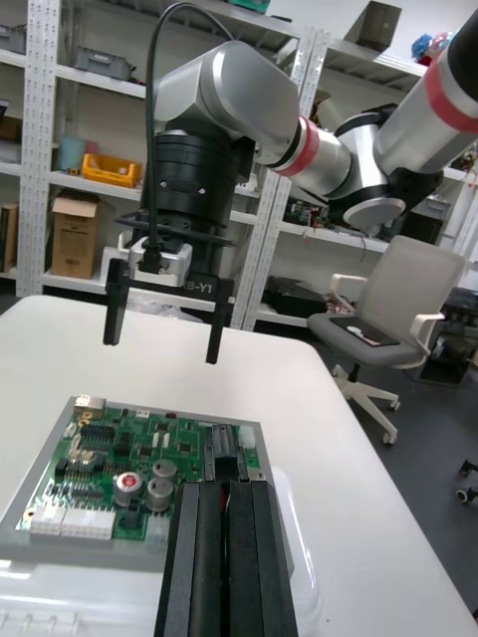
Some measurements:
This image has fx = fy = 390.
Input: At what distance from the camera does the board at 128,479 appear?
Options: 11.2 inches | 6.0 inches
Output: 11.2 inches
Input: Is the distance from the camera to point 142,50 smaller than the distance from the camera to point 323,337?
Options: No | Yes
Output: No
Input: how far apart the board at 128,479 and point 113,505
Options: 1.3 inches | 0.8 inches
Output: 0.8 inches
